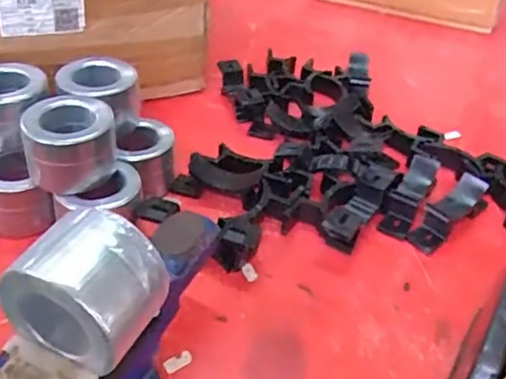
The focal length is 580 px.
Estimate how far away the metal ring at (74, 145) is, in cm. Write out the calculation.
Edges: (65, 95), (65, 195)
Physical size: about 8.2 cm
Apparent size = 195 - 95 = 100 px
Distance = focal length * physical size / apparent size = 580 * 8.2 / 100 = 47.6 cm
